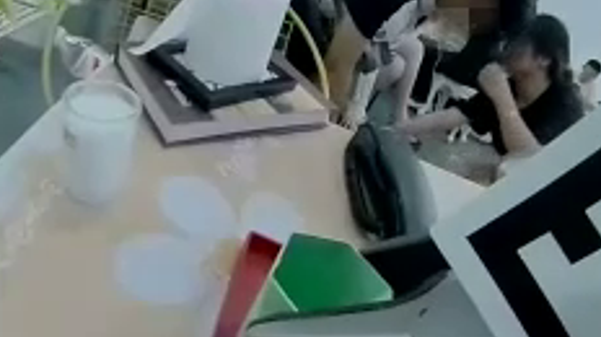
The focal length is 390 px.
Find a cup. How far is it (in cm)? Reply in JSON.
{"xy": [102, 115], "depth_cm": 25.0}
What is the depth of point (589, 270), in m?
0.071
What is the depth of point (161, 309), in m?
0.240
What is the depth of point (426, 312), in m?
0.118
